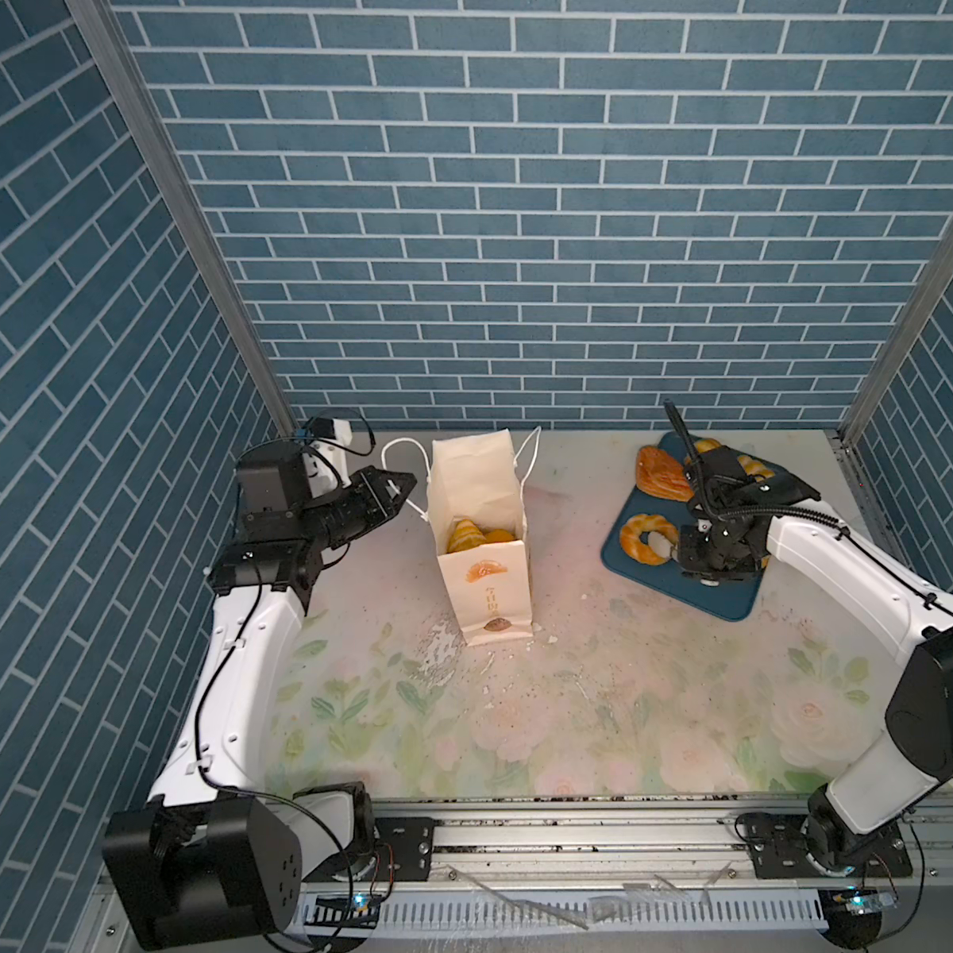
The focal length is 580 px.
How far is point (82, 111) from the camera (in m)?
0.728
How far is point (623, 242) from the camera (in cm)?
96.2
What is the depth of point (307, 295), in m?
1.038
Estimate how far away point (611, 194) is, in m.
0.901
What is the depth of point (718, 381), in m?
1.185
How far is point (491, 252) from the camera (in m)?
0.976
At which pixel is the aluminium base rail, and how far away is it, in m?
(449, 877), 0.735 m
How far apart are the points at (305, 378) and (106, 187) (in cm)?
46.0
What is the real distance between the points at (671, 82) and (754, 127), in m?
0.137
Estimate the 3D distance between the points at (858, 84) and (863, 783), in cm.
87.3
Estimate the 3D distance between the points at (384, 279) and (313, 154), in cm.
21.1
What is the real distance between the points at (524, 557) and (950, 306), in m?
0.844
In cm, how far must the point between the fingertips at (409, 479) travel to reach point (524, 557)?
18.3
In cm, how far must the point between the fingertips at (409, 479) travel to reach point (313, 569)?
22.3
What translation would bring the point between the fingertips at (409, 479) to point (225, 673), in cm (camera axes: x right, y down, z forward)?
-6.9, 15.6, -31.3
